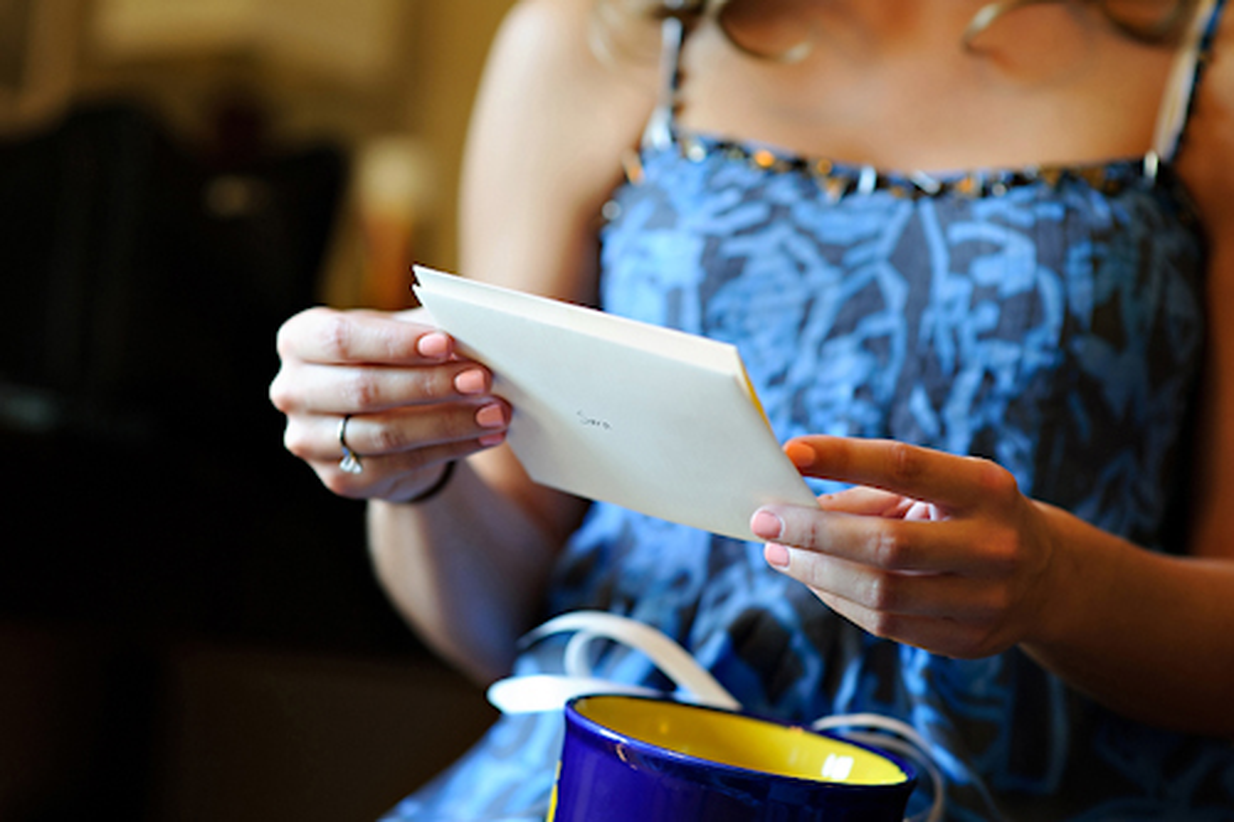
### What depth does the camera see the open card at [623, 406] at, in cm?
54.1 cm

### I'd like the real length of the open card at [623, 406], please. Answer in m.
0.140 m

